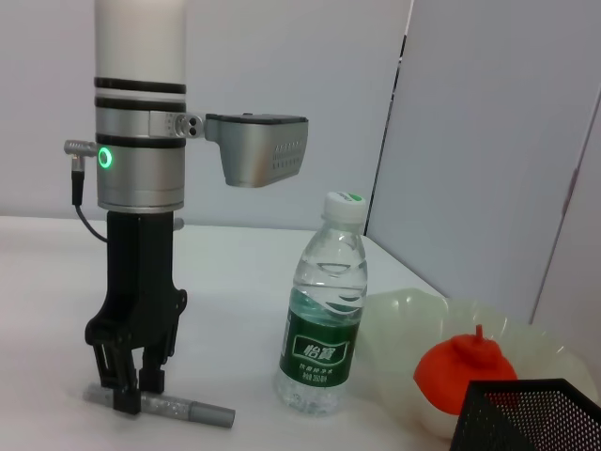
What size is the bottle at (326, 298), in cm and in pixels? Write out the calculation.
Real span ≈ 18.0 cm
Opposite edges: (304, 412), (348, 193)
Apparent span = √((348 - 304)² + (412 - 193)²) = 223 px
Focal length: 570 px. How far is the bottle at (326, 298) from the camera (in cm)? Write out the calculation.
Depth = focal length × real span / apparent span = 570 × 18.0 / 223 = 46.0 cm
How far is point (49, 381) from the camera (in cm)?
44.8
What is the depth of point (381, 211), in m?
0.94
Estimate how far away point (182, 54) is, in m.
0.35
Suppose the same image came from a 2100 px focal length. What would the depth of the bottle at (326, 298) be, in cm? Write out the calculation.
Depth = focal length × real span / apparent span = 2100 × 18.0 / 223 = 169.5 cm
